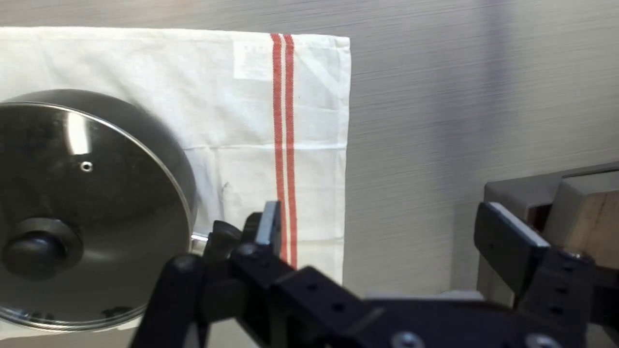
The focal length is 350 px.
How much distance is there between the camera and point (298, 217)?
1.603 ft

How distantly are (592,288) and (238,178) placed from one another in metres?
0.400

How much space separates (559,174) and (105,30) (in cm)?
60.1

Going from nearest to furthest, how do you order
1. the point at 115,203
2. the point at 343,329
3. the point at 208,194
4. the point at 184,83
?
the point at 343,329, the point at 115,203, the point at 184,83, the point at 208,194

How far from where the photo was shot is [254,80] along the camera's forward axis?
1.350ft

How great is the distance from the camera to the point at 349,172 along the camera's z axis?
0.472 m

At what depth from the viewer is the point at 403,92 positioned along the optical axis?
438 mm

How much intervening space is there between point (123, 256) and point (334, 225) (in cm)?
26.6

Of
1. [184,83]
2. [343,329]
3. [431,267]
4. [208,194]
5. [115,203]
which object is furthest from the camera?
[431,267]

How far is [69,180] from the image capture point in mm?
305

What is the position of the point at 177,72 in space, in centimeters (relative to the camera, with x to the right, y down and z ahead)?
(-15.0, -11.6, 39.8)

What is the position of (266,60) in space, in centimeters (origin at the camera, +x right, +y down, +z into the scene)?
(-5.1, -13.1, 40.4)

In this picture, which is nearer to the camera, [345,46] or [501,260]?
[501,260]

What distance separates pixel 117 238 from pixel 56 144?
0.096 metres

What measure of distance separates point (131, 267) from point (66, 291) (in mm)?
63

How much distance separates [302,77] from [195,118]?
0.136m

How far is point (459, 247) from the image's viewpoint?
1.782 feet

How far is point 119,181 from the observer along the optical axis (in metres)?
0.317

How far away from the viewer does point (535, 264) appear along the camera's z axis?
0.402 ft

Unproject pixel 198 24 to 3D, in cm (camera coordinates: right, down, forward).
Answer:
(-12.0, -16.2, 38.2)

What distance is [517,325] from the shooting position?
8.0 centimetres

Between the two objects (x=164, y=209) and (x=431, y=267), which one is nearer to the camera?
(x=164, y=209)

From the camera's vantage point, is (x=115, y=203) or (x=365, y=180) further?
(x=365, y=180)
